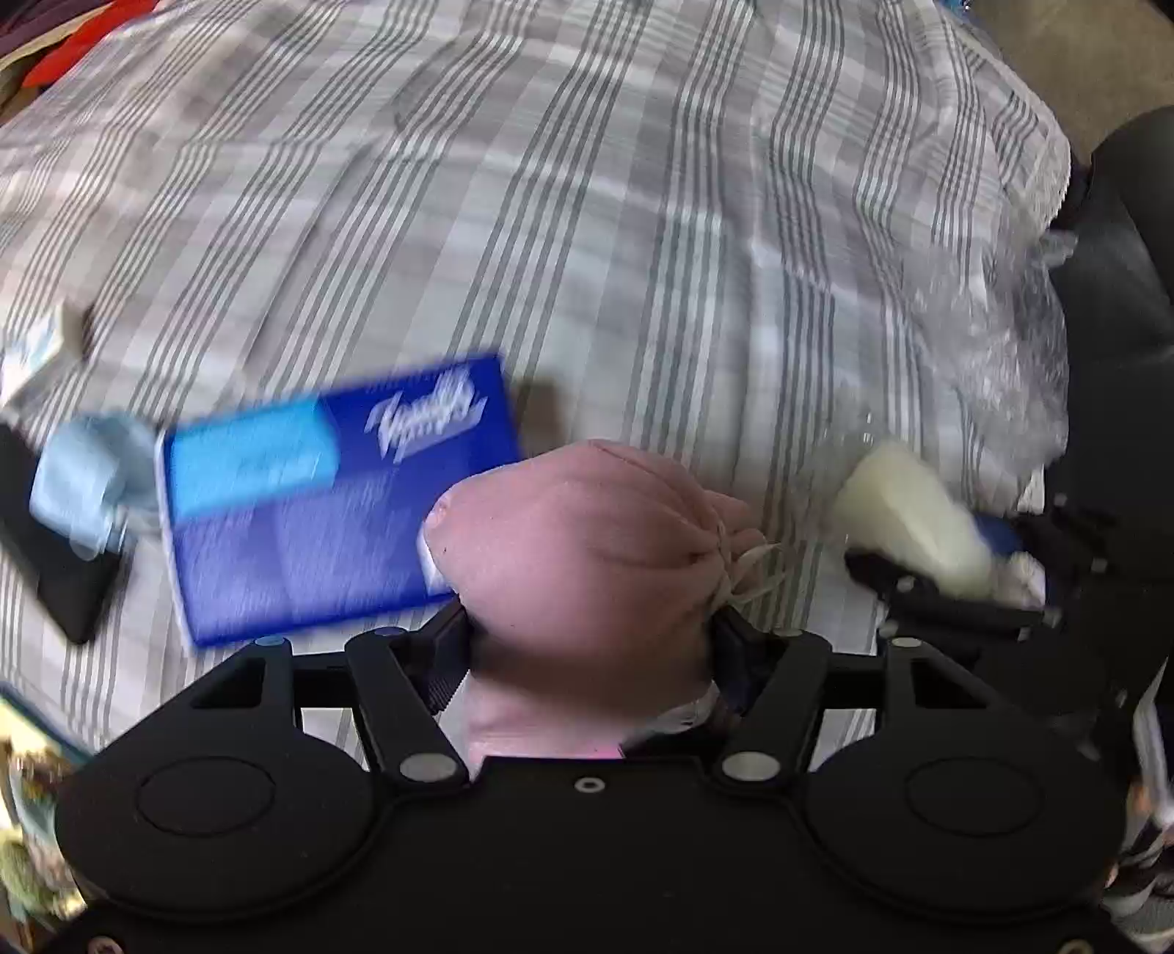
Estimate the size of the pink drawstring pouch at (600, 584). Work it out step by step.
Real span ≈ 7.5 cm
Opposite edges: (569, 446), (637, 742)
Apparent span = √((637 − 569)² + (742 − 446)²) = 304 px
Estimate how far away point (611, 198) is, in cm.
30.4
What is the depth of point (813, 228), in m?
0.36
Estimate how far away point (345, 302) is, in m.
0.26
